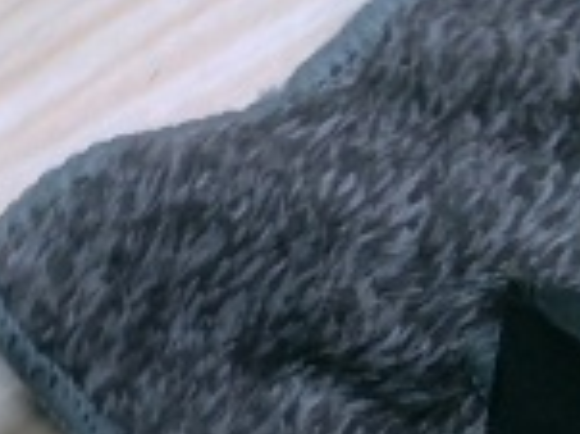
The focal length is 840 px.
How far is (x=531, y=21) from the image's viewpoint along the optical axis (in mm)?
118

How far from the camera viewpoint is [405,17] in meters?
0.120

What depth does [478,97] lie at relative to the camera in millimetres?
112

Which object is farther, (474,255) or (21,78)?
(21,78)

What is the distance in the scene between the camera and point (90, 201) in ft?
0.318

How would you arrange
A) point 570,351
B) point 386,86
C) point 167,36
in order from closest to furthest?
point 570,351 < point 386,86 < point 167,36

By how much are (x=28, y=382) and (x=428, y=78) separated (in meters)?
0.063

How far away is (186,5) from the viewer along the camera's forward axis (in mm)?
138

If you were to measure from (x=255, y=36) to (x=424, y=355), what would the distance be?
0.063m

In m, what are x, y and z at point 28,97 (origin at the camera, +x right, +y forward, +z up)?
(-0.041, 0.129, 0.019)

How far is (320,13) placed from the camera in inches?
5.46

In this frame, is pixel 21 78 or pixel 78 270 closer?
pixel 78 270

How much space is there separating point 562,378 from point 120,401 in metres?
0.046

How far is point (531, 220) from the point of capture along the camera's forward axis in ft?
0.341

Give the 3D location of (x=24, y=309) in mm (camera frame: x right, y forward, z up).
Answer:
(-31, 93, -11)

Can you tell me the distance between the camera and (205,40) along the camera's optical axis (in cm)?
13.5

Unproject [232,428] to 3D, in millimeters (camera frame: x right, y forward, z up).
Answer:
(-6, 90, -23)

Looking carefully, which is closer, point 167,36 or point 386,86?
point 386,86

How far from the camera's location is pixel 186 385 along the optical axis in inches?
3.61

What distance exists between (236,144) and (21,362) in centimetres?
3.7

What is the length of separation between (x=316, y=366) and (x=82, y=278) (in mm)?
29

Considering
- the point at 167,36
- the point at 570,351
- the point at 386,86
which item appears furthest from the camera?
the point at 167,36
